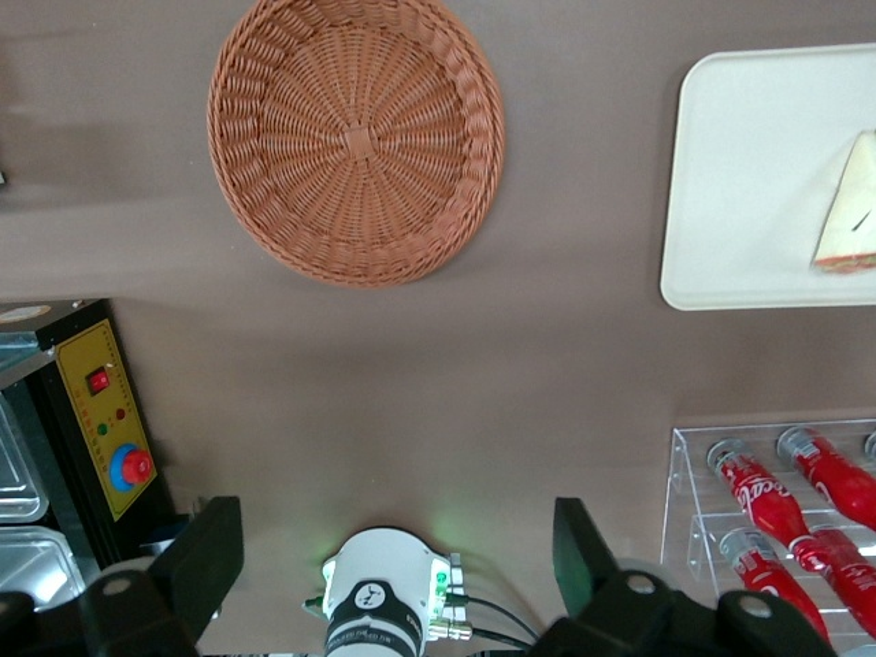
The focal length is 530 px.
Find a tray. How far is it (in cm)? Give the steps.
Pixel: (745, 163)
Opposite edges: (767, 51), (767, 308)
Size in pixels = 308 - 51 = 257 px
Actual size ≈ 27.2 cm
Depth = focal length · actual size / size in pixels = 530 · 27.2 / 257 = 56.1 cm
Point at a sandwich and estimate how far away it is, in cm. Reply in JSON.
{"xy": [852, 227], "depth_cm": 57.3}
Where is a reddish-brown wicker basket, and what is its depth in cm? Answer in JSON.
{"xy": [356, 138], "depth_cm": 56.0}
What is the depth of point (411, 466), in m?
0.726
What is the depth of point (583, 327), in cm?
64.0
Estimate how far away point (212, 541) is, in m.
0.129
